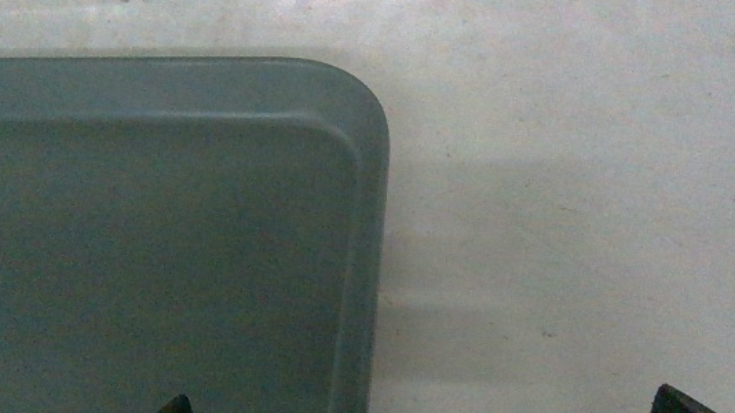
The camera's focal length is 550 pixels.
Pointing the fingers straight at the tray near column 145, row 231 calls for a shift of 7 cm left and 1 cm up.
